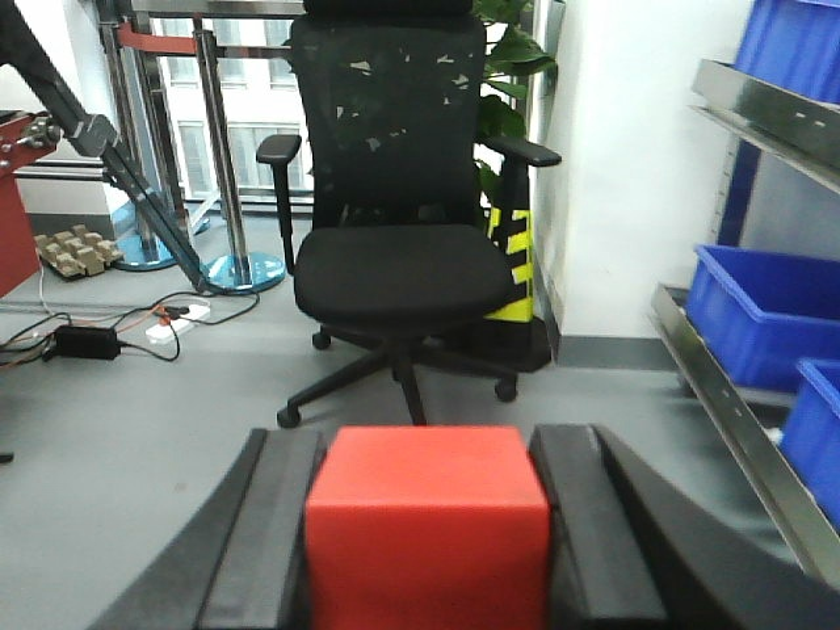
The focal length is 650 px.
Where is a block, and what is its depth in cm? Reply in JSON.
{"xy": [427, 517], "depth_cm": 8.5}
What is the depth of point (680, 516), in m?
0.079
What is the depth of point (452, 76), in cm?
162.8
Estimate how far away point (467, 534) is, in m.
0.086
